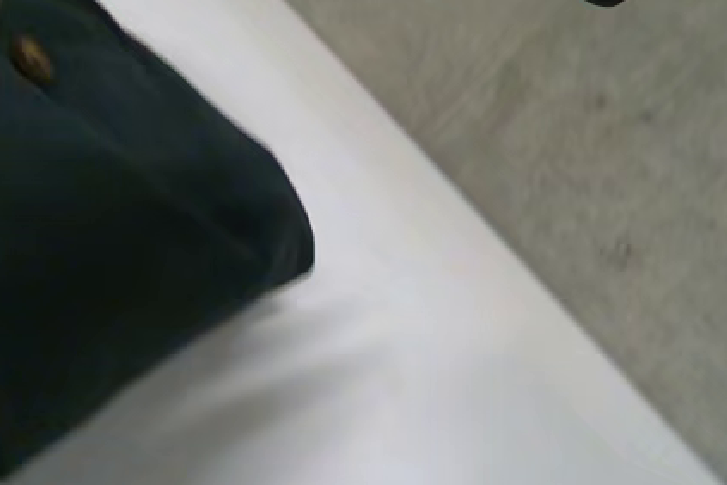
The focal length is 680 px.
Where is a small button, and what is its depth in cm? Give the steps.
Position in the image: (31, 61)
Opposite edges: (12, 40), (51, 79)
Size in the image = sqrt((51 - 12)**2 + (79 - 40)**2) = 55 px
Actual size ~ 1.6 cm
Depth = focal length * actual size / size in the image = 680 * 1.6 / 55 = 19.8 cm
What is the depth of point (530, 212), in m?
0.643
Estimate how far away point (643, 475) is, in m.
0.463
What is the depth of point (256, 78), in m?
0.528
